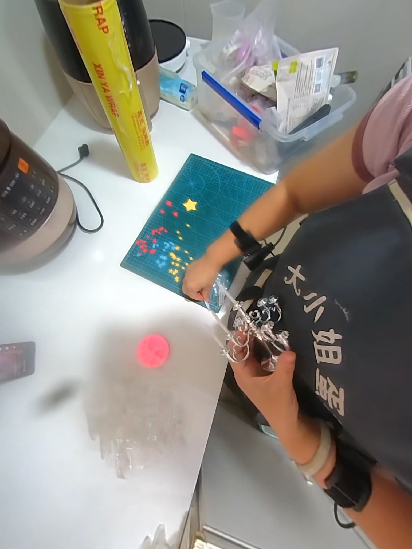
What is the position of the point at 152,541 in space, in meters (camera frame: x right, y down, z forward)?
(-0.103, 0.500, 0.390)

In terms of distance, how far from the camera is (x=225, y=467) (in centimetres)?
54.4

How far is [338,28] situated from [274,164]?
0.76 meters

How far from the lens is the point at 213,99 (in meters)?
0.77

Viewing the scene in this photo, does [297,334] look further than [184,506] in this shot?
No

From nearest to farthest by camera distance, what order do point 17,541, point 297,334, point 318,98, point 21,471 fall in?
point 297,334 < point 17,541 < point 21,471 < point 318,98

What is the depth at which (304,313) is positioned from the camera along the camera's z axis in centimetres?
25.2

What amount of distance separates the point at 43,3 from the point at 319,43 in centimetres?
96.7

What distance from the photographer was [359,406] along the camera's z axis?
0.19 meters

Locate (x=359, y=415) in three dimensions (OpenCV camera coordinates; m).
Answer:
(0.139, 0.128, 0.196)

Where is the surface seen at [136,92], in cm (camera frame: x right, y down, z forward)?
(-15.4, -39.8, 41.5)

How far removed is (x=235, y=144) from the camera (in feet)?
2.17

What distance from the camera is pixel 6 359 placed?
420mm

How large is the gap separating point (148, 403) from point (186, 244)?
0.39m

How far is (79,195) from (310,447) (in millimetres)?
809

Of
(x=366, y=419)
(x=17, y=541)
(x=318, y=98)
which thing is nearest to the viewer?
(x=366, y=419)

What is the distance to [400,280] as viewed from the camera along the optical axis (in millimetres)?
169

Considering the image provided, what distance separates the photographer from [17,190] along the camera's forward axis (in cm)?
37.1

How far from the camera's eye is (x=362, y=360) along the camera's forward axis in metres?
0.19

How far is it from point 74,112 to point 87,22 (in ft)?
1.82

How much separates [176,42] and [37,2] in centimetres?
65.4

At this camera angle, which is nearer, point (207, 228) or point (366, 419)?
point (366, 419)

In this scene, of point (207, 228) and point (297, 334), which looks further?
point (207, 228)
